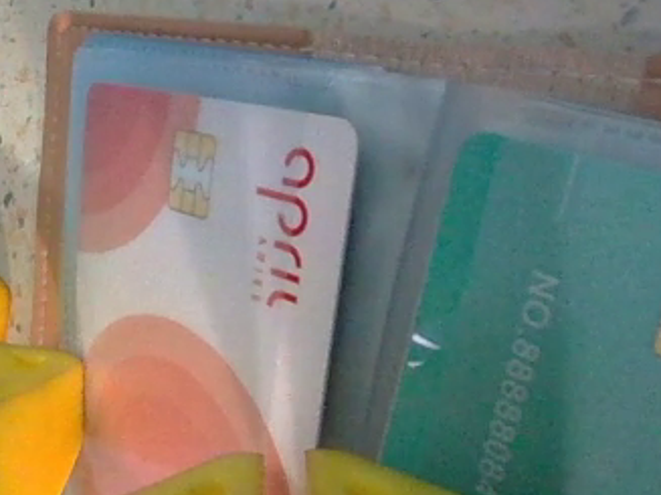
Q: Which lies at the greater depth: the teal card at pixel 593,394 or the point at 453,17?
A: Probably the point at 453,17.
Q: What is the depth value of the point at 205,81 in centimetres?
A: The camera is 10.7 centimetres from the point at 205,81.
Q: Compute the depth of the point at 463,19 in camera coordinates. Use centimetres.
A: The depth is 9.7 centimetres.
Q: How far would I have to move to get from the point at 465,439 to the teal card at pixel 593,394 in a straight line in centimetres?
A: It comes to 1.4 centimetres.
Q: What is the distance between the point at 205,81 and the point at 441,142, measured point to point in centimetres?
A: I'd say 3.4 centimetres.
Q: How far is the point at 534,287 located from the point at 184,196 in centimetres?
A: I get 5.1 centimetres.
